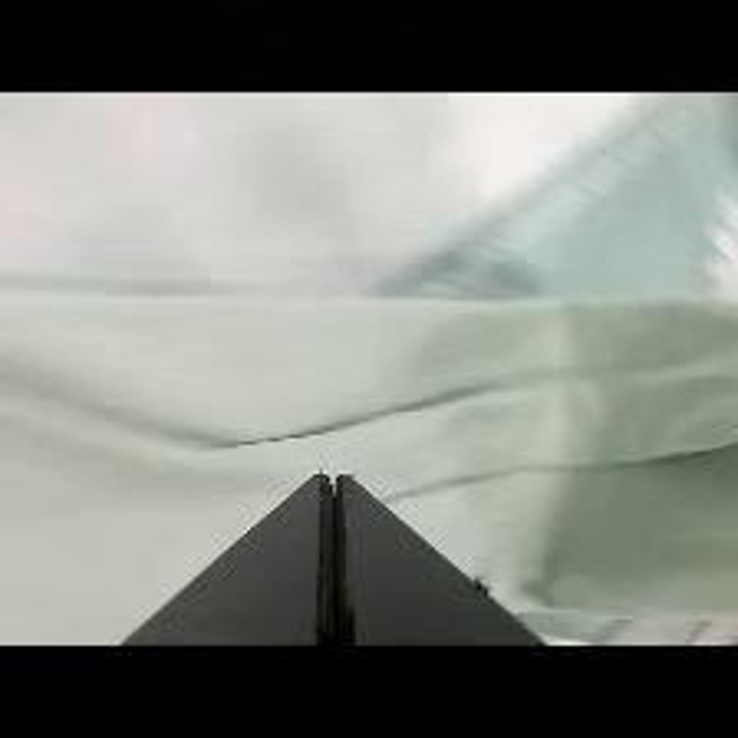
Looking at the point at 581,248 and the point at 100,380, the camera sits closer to the point at 100,380.
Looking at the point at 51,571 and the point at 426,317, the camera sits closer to the point at 51,571.
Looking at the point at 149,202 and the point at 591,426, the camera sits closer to the point at 149,202.
